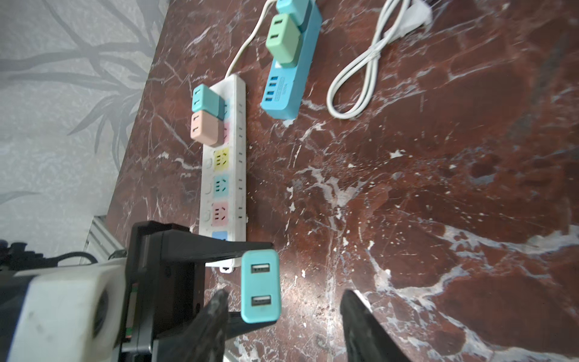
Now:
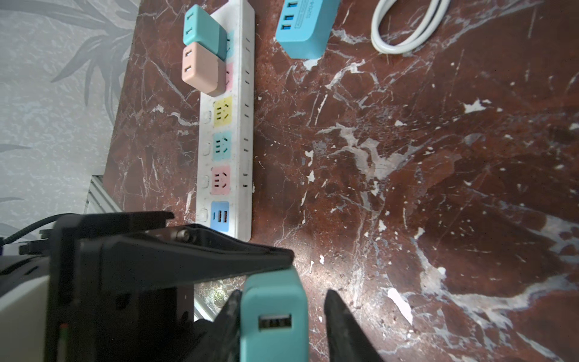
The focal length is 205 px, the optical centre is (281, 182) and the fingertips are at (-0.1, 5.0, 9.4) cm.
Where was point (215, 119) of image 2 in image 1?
[215, 164]
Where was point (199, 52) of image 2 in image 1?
[204, 117]
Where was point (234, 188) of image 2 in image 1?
[231, 219]
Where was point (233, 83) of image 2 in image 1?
[229, 137]
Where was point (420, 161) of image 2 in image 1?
[366, 192]
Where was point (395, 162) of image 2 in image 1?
[350, 193]
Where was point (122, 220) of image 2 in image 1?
[167, 226]
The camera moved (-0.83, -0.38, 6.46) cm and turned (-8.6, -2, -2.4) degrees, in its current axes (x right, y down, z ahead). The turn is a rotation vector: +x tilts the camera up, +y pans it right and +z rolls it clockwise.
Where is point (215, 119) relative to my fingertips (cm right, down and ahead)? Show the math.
Same point in image 1: (215, 164)
Lens distortion: small, but non-square pixels can throw off triangulation
Depth by eye ≈ 27.5 cm
Right of the camera ≈ -8.9 cm
Down from the camera ≈ -7.9 cm
Offset = (right, down, depth) - fingertips = (-8.9, -7.9, 27.5) - (-0.1, 5.0, 9.4) = (-8.8, -12.9, 18.1) cm
Would closing now pinch that exact spot? no
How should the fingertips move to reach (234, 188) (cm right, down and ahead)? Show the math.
Same point in image 1: (231, 219)
Lens distortion: small
Without the rotation = (231, 219) rotated by (8.6, 2, 2.4) degrees = (238, 186)
Parallax in x = 238 - 234 = 4 px, too small to triangulate
Depth by eye ≈ 24.7 cm
Right of the camera = (x - centre x) · depth / focal length = (234 - 281) · 24.7 / 205 = -5.7 cm
Down from the camera = (y - centre y) · depth / focal length = (188 - 182) · 24.7 / 205 = 0.7 cm
Offset = (right, down, depth) - fingertips = (-5.7, 0.7, 24.7) - (-0.1, 5.0, 9.4) = (-5.6, -4.3, 15.3) cm
Would closing now pinch that exact spot? no
